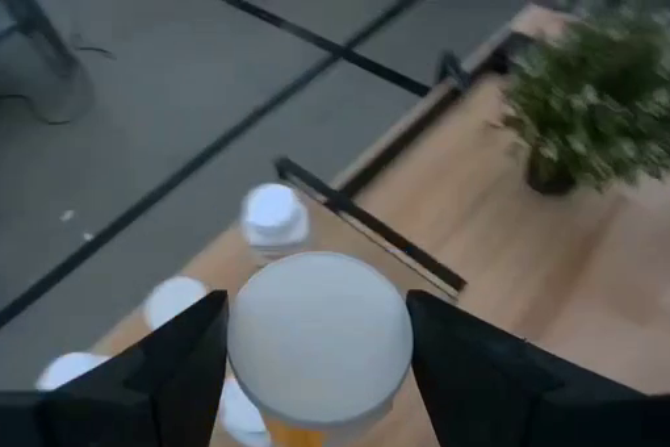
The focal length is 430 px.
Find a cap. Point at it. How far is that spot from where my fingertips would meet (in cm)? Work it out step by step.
Where the fingertips would meet: pixel (322, 314), depth ~ 11.0 cm
Cap: pixel (318, 322), depth ~ 10.2 cm
Ahead = object depth - fingertip depth = 10.2 - 11.0 = -0.8 cm
Right of the fingertips ~ -0.2 cm
Down from the fingertips ~ 0.1 cm
Total distance = sqrt(ahead**2 + right**2 + down**2) = sqrt((-0.8)**2 + (-0.2)**2 + 0.1**2) = 0.8 cm
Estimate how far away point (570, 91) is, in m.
0.398
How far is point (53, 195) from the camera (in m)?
1.882
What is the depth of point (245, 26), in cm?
234.5
